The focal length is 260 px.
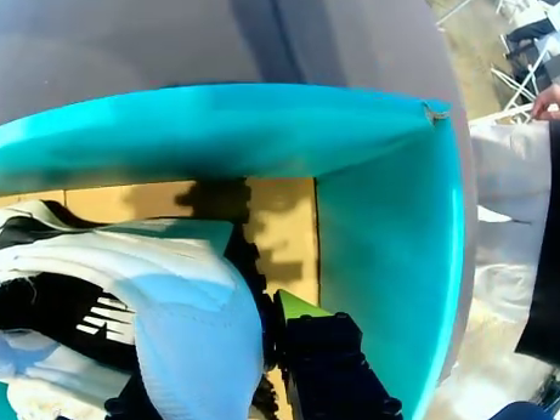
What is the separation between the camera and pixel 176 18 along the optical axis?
0.589ft

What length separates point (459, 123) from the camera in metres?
0.256

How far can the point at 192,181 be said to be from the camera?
185 millimetres

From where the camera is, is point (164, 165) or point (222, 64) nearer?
point (164, 165)

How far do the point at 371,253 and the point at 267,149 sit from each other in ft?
0.253

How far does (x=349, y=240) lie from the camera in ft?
0.511

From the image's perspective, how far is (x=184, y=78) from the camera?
18.5cm

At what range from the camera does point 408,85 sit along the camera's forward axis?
234 mm

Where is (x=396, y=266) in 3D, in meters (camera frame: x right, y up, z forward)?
(0.055, -0.027, 0.109)

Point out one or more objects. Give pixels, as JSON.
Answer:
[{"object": "shoe", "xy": [112, 283]}]

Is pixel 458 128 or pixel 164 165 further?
pixel 458 128

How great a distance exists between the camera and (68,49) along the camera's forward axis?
15.4 cm

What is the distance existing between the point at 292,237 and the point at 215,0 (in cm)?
24.0

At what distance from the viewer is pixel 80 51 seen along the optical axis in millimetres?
159

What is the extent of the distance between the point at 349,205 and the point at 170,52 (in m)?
0.195

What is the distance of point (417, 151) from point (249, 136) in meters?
0.065

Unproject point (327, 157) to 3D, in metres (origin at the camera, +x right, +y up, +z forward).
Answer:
(0.025, 0.027, 0.128)

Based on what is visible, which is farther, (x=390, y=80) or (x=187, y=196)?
(x=390, y=80)
